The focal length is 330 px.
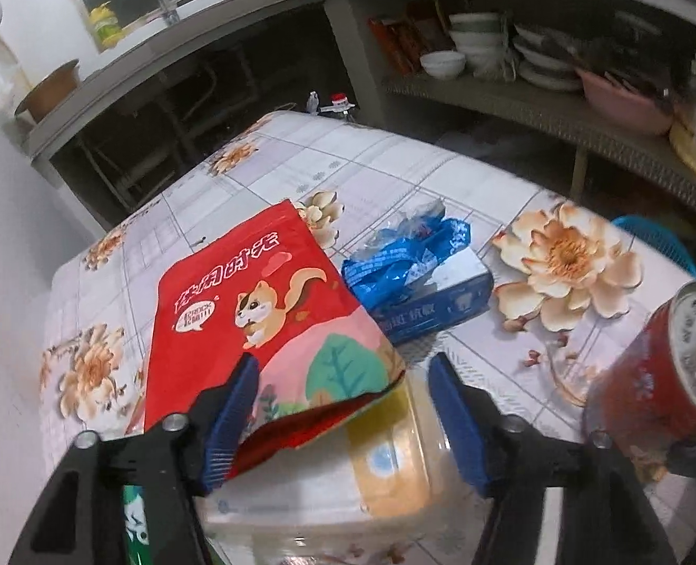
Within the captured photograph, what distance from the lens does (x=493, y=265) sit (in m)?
0.212

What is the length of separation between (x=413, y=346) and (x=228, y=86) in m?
1.270

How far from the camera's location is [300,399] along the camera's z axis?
0.113 meters

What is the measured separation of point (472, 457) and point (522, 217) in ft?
0.696

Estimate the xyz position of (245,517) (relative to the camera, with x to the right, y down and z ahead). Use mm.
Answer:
(-50, 116, 123)

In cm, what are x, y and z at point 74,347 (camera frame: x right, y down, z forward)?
(-34.0, 8.2, 29.1)

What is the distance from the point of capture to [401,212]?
10.71 inches

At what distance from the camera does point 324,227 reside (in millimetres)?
290

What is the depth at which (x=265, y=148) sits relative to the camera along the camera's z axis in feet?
1.486

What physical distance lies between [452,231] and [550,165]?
1004 mm

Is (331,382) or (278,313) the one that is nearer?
(331,382)

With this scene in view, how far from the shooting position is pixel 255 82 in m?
1.087

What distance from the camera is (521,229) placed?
0.221m

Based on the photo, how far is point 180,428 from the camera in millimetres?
69

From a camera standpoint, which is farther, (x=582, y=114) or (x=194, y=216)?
(x=582, y=114)

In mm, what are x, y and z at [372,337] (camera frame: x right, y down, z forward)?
(10, 22, 126)

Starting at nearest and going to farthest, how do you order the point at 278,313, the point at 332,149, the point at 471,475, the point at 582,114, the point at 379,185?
the point at 471,475, the point at 278,313, the point at 379,185, the point at 332,149, the point at 582,114

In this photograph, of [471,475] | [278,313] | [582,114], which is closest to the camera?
[471,475]

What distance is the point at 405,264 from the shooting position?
143 mm

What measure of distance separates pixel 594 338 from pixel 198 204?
1.510 ft

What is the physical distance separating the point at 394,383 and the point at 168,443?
0.245ft

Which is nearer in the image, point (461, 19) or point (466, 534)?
point (466, 534)

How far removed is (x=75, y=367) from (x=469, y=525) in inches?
16.04
